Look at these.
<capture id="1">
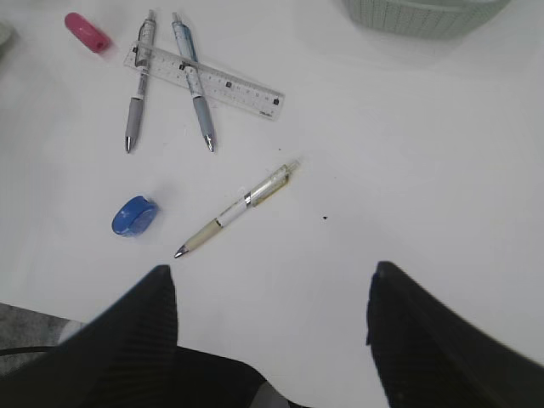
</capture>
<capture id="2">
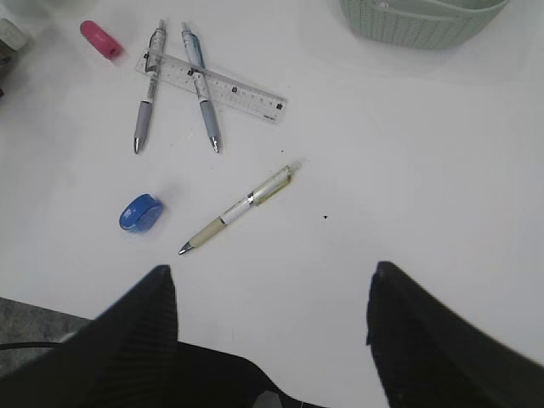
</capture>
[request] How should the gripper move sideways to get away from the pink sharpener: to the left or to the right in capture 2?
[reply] right
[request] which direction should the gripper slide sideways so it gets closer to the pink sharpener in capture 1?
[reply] left
